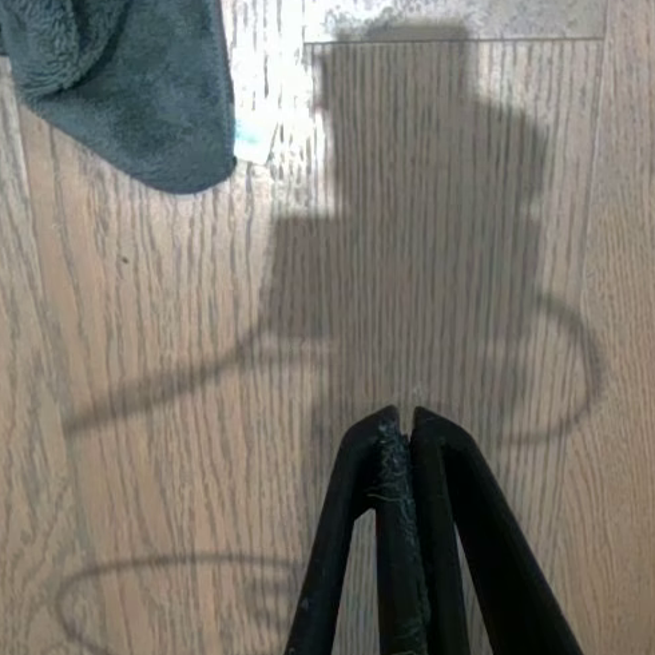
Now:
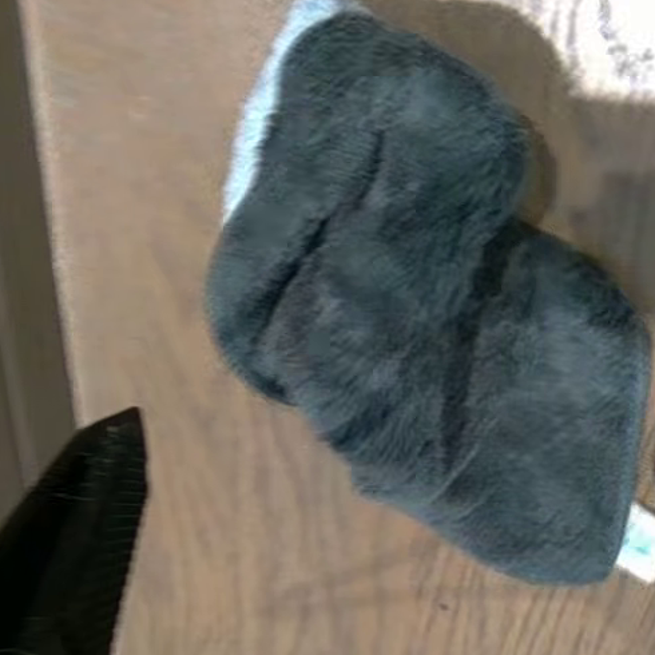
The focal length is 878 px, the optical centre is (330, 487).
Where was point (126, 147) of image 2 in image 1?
out of view
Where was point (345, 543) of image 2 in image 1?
[33, 221]
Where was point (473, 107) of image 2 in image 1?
out of view
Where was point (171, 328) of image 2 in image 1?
out of view
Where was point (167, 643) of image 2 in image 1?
out of view
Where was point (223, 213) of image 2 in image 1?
out of view
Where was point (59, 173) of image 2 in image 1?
out of view
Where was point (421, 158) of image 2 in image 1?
out of view
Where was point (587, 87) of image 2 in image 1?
out of view
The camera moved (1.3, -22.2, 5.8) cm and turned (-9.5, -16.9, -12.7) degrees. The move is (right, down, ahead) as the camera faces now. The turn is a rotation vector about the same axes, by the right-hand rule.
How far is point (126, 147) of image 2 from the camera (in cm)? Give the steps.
Same point in image 1: out of view, so can't triangulate
Depth ≈ 27.6 cm
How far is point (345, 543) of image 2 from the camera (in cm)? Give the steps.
Same point in image 1: (33, 221)
Lens distortion: small
Corrected for the turn = (33, 221) rotated by (9.5, 16.9, 12.7) degrees = (373, 36)
Disparity in y = 36 - 543 = -507 px
Pixels from centre = 36 - 487 = -451 px
Depth = (focal length · move down - pixels from centre · move ahead) / disparity = (878 · (-22.2) - (-451) · 5.8) / (-507) = (-19491.6 - (-2615.8)) / (-507) = -16875.8 / (-507) = 33.3 cm
